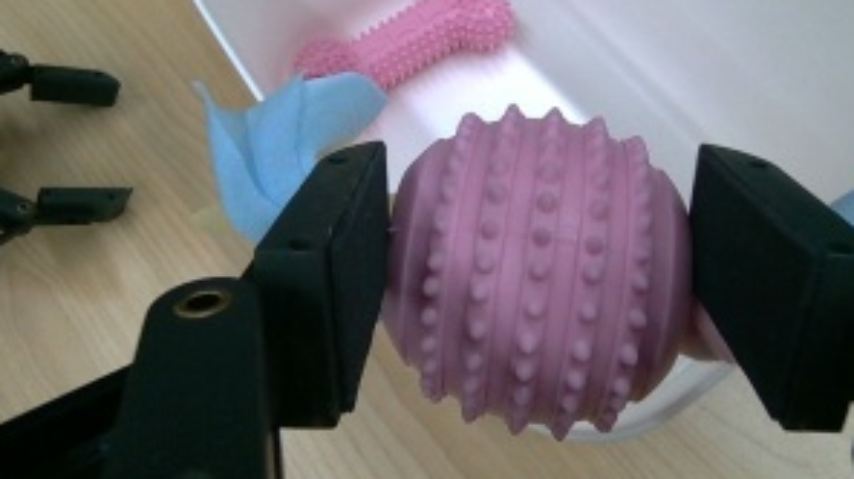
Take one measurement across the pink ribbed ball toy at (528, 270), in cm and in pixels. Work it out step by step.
Physical size ≈ 4.6 cm
Endpoints: (391, 255), (687, 289)
Apparent size = √((687 - 391)² + (289 - 255)²) = 298 px
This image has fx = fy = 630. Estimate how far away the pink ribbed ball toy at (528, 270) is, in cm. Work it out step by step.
Depth = focal length · physical size / apparent size = 630 · 4.6 / 298 = 9.7 cm
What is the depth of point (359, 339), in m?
0.083
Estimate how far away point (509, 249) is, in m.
0.093
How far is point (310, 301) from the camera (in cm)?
7.2
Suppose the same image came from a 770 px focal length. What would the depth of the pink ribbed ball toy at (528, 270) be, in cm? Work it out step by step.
Depth = focal length · physical size / apparent size = 770 · 4.6 / 298 = 11.9 cm
